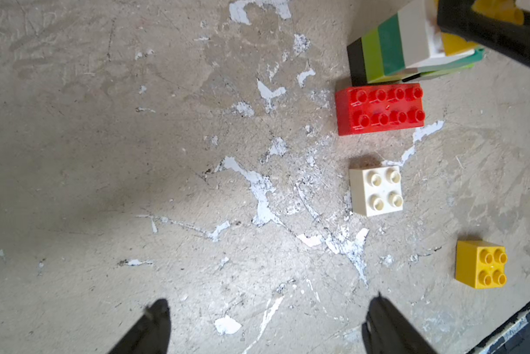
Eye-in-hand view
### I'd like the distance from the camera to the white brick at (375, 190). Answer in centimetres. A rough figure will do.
Maybe 21 centimetres.

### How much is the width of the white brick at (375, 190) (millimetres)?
roughly 37 millimetres

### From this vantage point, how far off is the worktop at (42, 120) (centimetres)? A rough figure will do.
I'd estimate 17 centimetres.

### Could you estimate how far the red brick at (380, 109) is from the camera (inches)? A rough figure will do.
I'd estimate 8 inches.

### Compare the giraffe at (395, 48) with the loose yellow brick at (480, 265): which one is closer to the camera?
The giraffe is the nearer one.

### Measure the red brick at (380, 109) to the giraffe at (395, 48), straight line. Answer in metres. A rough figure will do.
Just about 0.05 metres.

